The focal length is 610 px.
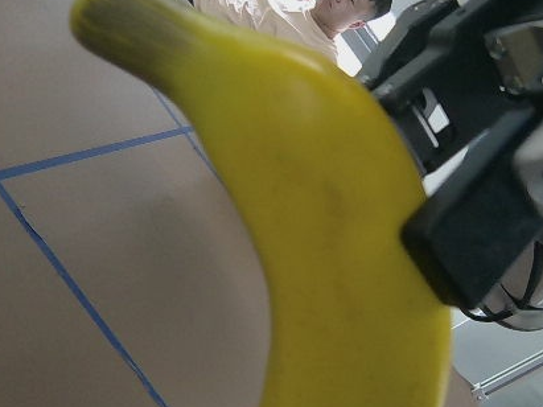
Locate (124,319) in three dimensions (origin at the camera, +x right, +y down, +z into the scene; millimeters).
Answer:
(-148, 117, 635)

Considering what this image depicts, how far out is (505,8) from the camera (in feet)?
0.54

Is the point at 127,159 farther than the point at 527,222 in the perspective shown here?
Yes

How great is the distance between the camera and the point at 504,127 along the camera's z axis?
4.68 inches

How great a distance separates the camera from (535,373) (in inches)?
50.27

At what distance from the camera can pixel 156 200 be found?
0.80 m

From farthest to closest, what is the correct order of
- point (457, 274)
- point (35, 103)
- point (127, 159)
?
point (127, 159), point (35, 103), point (457, 274)

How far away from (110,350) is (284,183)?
52.0 centimetres

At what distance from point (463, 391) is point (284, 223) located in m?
1.30

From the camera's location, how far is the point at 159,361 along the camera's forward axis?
0.64m

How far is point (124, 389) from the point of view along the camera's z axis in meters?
0.58

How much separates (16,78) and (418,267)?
27.65 inches

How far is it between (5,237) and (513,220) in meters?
0.55

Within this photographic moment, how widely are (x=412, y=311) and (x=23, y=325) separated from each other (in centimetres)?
48.8

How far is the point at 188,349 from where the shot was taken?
0.68m

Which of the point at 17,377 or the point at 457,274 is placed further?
the point at 17,377

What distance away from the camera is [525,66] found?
160 mm

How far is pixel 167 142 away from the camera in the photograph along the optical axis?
913 mm

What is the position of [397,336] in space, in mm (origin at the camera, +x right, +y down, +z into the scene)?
(25, 26, 119)

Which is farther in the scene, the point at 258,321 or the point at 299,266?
the point at 258,321

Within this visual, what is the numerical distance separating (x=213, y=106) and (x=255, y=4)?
210.2 centimetres

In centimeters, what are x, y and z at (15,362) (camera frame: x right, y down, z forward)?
(-20.5, 12.8, 51.0)

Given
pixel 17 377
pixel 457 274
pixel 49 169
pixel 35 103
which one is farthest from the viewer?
pixel 35 103
